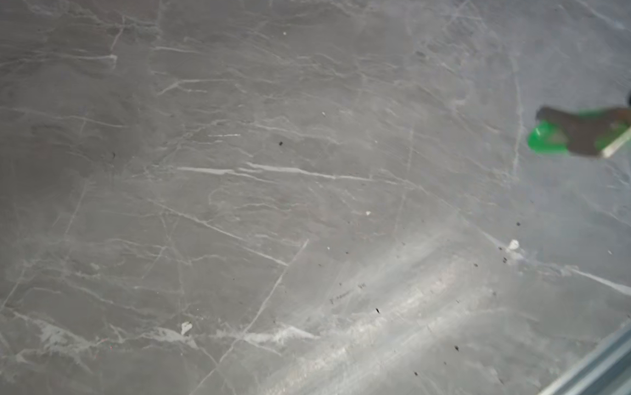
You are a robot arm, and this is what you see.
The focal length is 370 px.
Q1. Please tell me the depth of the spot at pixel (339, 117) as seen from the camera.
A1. 25.2cm

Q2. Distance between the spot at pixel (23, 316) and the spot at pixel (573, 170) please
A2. 39.7cm

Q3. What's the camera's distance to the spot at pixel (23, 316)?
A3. 21.1cm

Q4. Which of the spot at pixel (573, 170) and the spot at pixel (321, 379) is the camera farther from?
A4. the spot at pixel (573, 170)

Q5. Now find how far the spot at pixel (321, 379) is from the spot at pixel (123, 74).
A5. 21.7cm

